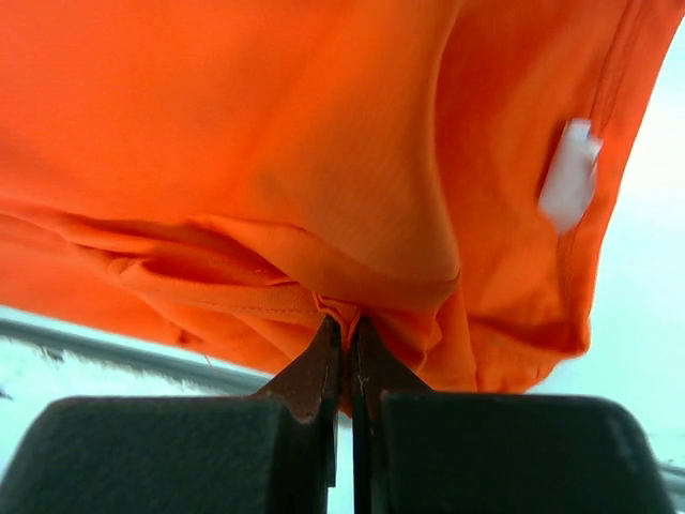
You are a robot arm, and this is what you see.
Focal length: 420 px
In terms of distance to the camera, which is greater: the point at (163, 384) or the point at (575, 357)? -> the point at (163, 384)
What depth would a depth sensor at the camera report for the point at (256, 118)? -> approximately 14.5 centimeters
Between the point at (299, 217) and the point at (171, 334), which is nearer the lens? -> the point at (299, 217)
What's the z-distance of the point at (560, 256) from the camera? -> approximately 14.2 centimeters
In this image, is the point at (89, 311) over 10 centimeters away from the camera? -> yes
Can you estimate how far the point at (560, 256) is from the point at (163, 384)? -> approximately 27.7 centimeters
